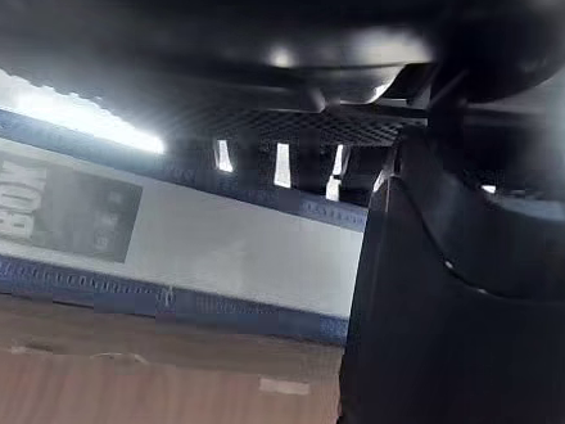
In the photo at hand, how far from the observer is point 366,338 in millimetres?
63

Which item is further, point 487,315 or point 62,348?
point 62,348

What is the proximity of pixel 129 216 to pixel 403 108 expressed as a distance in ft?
0.219

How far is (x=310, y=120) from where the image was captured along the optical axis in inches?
2.86

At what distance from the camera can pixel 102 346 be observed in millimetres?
94

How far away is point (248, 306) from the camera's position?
96mm

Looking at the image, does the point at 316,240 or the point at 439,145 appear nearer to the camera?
the point at 439,145

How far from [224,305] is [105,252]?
0.098 feet

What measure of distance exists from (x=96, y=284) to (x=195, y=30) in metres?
0.064

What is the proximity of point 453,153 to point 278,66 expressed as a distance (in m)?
0.026

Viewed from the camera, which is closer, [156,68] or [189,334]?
[156,68]

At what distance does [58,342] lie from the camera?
0.314 feet

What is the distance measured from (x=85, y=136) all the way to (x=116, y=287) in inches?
1.52

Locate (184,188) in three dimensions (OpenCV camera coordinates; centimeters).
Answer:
(-2.5, -0.6, 10.0)

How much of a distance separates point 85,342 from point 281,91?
78 mm

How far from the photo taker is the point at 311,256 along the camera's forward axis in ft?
0.337

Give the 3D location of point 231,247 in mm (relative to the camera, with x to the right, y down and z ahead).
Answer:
(-13, 9, 98)

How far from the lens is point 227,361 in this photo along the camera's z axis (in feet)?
0.317

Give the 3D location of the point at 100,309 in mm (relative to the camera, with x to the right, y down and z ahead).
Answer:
(-42, 23, 91)

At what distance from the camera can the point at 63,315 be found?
9.3 cm

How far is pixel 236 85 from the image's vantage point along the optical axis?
0.056 meters
